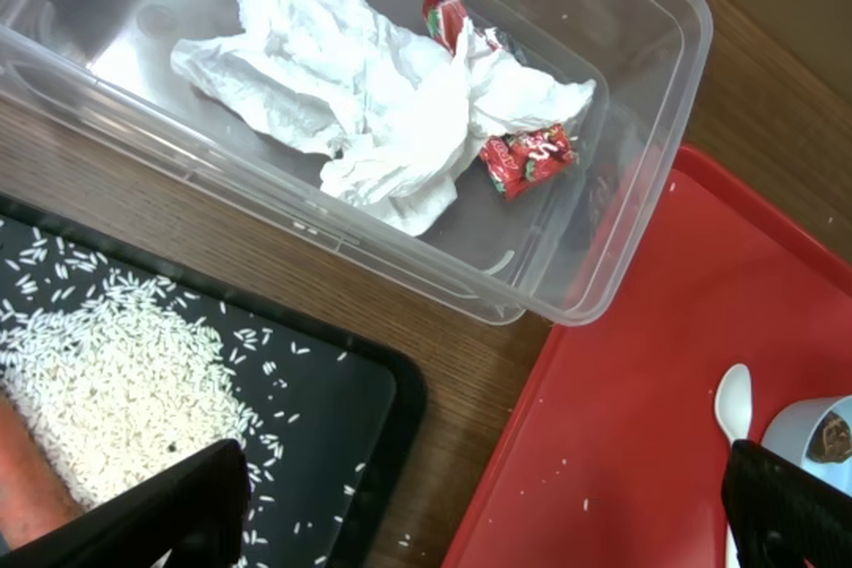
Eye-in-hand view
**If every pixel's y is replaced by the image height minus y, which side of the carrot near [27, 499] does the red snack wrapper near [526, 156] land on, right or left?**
Right.

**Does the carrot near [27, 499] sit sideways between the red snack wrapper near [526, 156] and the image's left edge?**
Yes.

